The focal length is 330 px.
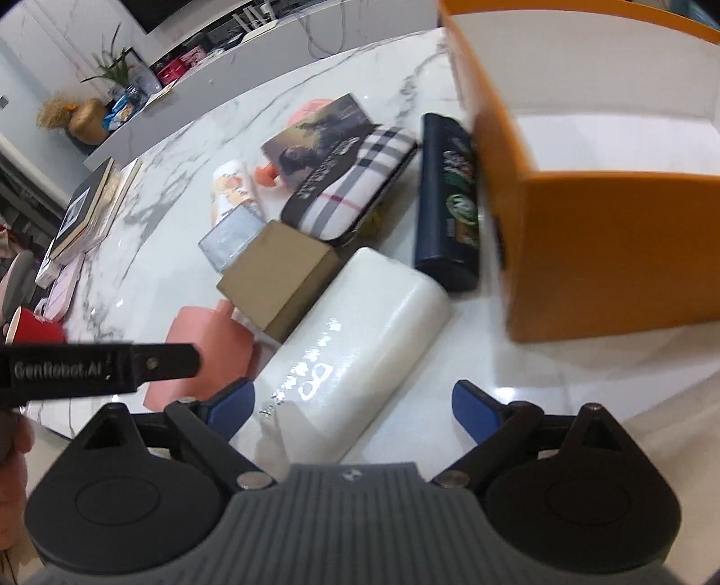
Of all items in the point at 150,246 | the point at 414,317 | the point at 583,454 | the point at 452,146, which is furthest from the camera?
the point at 150,246

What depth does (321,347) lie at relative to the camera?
17.3cm

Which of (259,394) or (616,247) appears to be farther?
(259,394)

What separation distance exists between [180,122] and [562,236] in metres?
2.184

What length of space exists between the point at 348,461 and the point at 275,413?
0.048 metres

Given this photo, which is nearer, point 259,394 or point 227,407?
point 227,407

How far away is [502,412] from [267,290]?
0.451ft

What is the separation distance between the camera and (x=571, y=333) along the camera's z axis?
149 millimetres

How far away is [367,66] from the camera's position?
1.240 feet

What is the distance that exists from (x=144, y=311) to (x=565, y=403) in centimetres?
36.8

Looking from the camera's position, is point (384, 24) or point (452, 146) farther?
point (384, 24)

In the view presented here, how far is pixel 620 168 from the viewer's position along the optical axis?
0.605 ft

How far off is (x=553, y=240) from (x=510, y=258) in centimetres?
3.3

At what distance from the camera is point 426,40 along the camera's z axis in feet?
1.223

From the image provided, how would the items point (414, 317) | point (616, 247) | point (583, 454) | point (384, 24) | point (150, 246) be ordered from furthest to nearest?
point (384, 24)
point (150, 246)
point (414, 317)
point (616, 247)
point (583, 454)

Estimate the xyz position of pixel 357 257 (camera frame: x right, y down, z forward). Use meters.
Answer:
(0.001, -0.026, 0.189)

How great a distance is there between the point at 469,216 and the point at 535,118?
0.155 meters

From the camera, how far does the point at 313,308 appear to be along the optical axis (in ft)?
0.610

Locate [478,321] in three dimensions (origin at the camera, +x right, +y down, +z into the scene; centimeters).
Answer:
(6.9, 1.0, 18.2)

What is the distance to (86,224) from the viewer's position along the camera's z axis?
0.430 m

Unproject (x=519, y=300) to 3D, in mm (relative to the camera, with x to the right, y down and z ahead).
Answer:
(67, -1, 127)

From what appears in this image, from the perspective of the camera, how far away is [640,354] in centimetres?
13.5

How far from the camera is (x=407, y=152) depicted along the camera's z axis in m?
0.210
